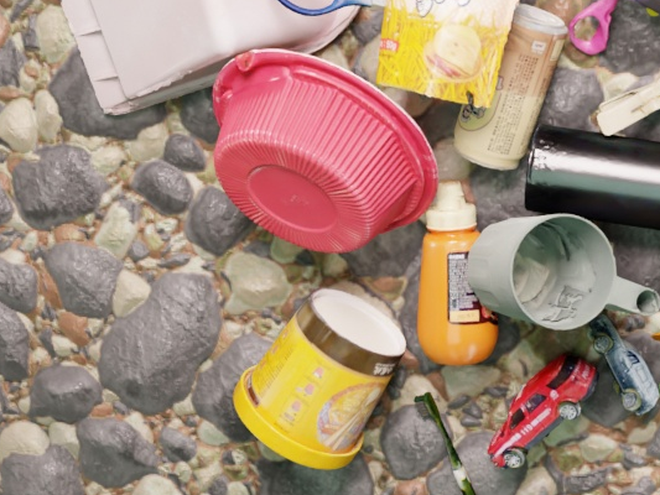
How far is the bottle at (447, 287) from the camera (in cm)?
92.6
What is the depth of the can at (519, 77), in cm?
85.9
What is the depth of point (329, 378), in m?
0.903
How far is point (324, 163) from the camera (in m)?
0.838
